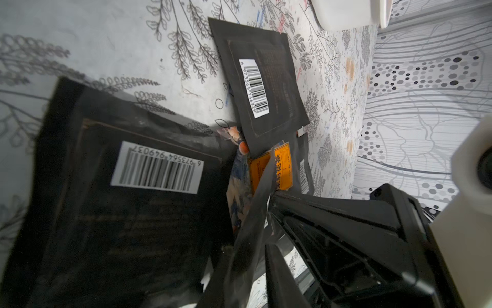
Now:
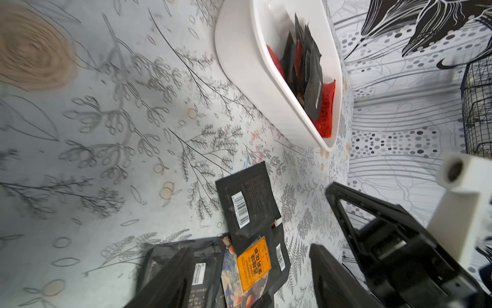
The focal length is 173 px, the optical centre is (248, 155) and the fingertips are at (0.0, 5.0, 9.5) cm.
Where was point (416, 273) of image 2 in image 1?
out of view
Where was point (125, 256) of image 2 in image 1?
out of view
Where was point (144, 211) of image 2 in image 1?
out of view
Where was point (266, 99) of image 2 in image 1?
out of view
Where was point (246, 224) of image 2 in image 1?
[263, 115]
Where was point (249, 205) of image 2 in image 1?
[268, 86]
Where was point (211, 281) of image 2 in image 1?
[212, 192]
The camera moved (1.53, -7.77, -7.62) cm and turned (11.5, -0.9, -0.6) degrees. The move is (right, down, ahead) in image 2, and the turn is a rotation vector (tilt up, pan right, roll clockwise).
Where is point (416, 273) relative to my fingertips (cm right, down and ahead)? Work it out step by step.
In image 1: out of view, so can't triangulate
Depth by eye ≈ 14.5 cm
Right of the camera ≈ 14.1 cm
Down from the camera ≈ 9.3 cm
From the fingertips = (right, down, depth) - fingertips = (14.1, 9.3, 14.5) - (0.0, 5.0, 9.5) = (14.1, 4.3, 5.0) cm
Between the fingers? no
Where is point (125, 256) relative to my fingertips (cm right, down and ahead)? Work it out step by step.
In image 1: out of view, so can't triangulate
Depth by eye ≈ 12.2 cm
Right of the camera ≈ -8.7 cm
Down from the camera ≈ 6.7 cm
From the fingertips = (right, down, depth) - fingertips = (-8.7, 6.7, 12.2) - (0.0, 5.0, 9.5) = (-8.7, 1.7, 2.7) cm
Between the fingers? no
